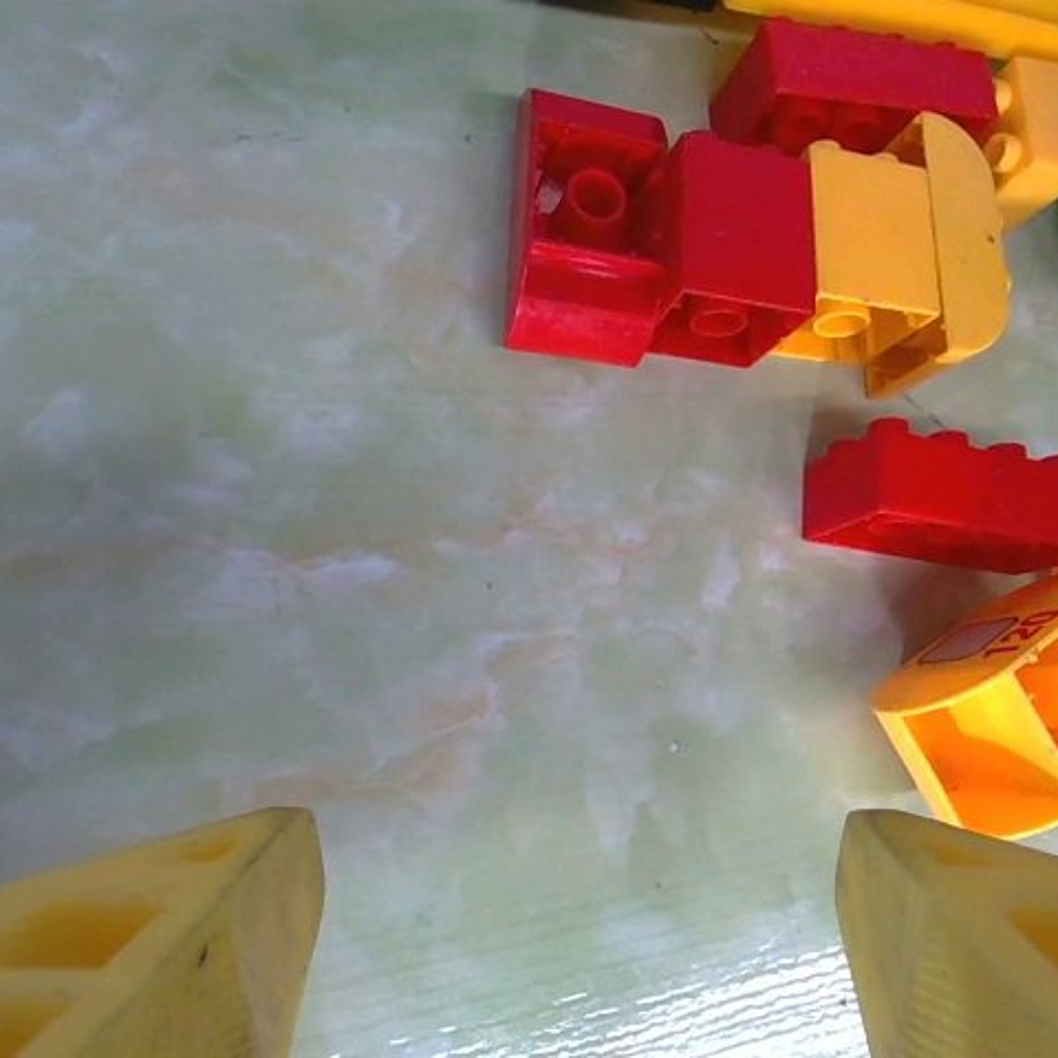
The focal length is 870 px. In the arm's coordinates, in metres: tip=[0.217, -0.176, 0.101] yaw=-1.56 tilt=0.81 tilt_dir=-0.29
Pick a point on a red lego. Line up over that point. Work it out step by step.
Red lego: at (948, 501)
Going straight down, the gripper lands at: (450, 777)
Gap right in the picture ≈ 0.100 m
Gap up in the picture ≈ 0.058 m
Picture right, in the arm's axes = (cos(yaw), sin(yaw)) = (cos(-1.56), sin(-1.56)) = (0.011, -1.000)
Picture up, in the arm's axes = (-sin(yaw), cos(yaw)) = (1.000, 0.011)
Move = gap right × picture right + gap up × picture up = 0.100 × (0.011, -1.000) + 0.058 × (1.000, 0.011) = (0.059, -0.099) m
Goal = tip + move = (0.217, -0.176) + (0.059, -0.099) = (0.276, -0.275) m
Distance to move = √(0.059² + (-0.099)²) = 0.115 m
Lined up before moving (within 0.02 m)? 0.115 ≥ 0.02, so no
